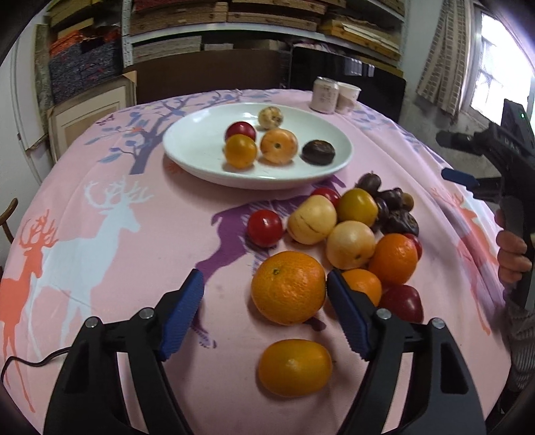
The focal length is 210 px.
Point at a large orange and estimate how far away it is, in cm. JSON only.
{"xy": [288, 288], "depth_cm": 10.8}
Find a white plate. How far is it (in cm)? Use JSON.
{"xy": [187, 151], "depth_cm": 24.8}
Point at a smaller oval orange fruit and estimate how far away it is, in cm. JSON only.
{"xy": [294, 366], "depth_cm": 8.3}
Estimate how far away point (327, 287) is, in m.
0.119
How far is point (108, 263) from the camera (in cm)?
14.0
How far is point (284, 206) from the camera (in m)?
0.208
